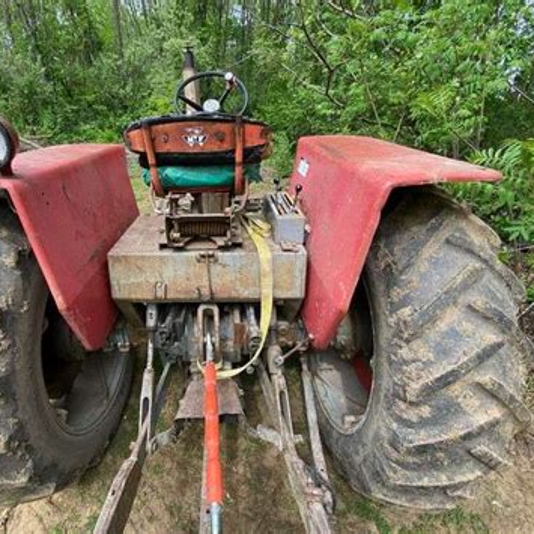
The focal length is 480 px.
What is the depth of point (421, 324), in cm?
149.0
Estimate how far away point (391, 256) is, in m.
1.604
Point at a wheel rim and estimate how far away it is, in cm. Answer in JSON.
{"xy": [348, 367], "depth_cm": 231.0}
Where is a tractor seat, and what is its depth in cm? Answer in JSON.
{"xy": [197, 140], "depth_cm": 181.5}
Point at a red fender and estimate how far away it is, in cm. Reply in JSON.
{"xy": [68, 223], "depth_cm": 176.7}
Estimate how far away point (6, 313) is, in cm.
154.9
